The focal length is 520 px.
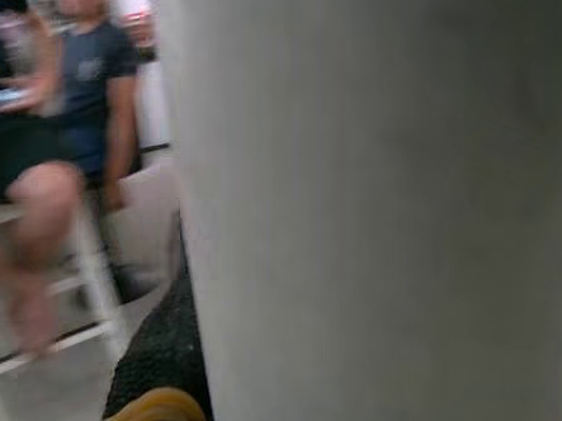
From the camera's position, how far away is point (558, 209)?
1.69 inches

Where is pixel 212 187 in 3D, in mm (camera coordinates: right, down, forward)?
(-7, -2, 53)

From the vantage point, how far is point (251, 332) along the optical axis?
5.8 centimetres

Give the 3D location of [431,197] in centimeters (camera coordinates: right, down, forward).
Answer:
(1.3, -0.1, 4.3)

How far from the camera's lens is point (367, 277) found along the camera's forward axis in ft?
0.157

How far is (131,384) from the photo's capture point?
0.067m

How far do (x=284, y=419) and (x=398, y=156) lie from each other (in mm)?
35

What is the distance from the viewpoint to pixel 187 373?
67 mm

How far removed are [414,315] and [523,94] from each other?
22 mm

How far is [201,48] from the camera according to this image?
0.047m

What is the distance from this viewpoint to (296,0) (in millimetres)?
39

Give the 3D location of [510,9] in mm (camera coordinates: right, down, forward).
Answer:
(17, -15, 35)

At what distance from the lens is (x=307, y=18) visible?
40 mm

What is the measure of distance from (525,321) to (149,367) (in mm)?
45

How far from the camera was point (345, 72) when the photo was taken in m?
0.040

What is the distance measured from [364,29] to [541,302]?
0.030 metres

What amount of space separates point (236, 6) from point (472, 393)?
0.144 feet
